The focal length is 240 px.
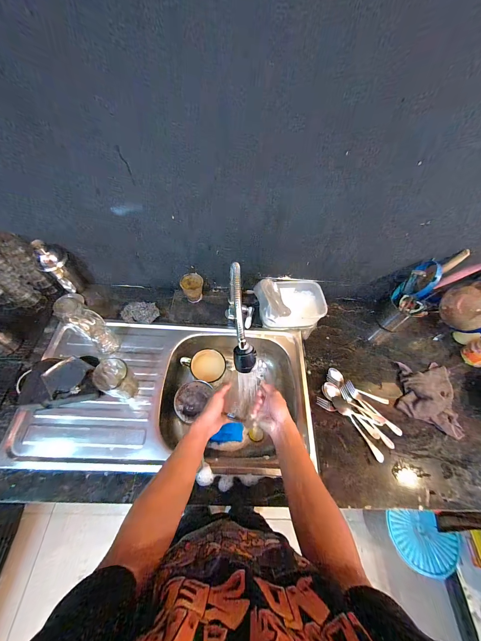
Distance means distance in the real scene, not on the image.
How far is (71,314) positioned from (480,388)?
1197 mm

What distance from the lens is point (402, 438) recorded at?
62.4cm

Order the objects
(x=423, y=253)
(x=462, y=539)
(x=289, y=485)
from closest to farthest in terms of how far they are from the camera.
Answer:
(x=289, y=485) → (x=423, y=253) → (x=462, y=539)

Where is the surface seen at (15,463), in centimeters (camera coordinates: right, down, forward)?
(-52.8, 33.5, 55.4)

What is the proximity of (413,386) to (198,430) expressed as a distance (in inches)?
24.42

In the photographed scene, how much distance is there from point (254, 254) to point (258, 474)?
0.617 meters

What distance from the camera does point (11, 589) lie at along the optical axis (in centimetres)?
98.1

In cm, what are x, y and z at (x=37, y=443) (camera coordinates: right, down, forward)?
(-49.7, 30.0, 58.0)

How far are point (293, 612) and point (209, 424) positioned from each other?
0.303 m

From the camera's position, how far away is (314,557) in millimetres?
363

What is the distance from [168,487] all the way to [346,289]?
74.8 centimetres

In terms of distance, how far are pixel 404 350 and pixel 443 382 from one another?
0.447 feet

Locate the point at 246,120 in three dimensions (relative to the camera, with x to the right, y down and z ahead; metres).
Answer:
(0.015, -0.497, 0.587)

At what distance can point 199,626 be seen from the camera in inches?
8.65

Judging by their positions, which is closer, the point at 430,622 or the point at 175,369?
the point at 175,369

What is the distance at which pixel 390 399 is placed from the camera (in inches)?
26.65

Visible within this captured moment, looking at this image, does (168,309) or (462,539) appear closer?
(168,309)

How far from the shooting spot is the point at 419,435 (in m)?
0.628

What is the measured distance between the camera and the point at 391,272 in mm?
759

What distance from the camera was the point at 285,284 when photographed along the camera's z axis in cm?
78.5

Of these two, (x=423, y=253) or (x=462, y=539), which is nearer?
(x=423, y=253)

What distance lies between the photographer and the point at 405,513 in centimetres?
105.1

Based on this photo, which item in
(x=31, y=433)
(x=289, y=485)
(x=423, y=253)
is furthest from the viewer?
(x=423, y=253)
